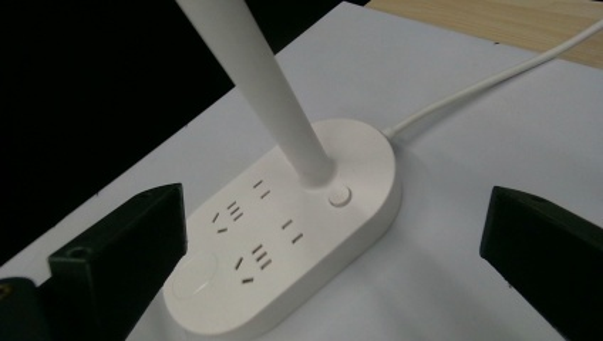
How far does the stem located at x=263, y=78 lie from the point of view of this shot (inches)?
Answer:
It's 5.4 in away.
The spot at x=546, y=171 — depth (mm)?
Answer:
About 183 mm from the camera.
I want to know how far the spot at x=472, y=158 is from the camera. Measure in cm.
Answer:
Depth: 20.6 cm.
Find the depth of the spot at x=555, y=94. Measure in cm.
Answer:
That's 20.9 cm.
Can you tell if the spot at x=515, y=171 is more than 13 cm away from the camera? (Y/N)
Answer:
Y
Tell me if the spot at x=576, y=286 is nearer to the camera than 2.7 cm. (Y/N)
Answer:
N
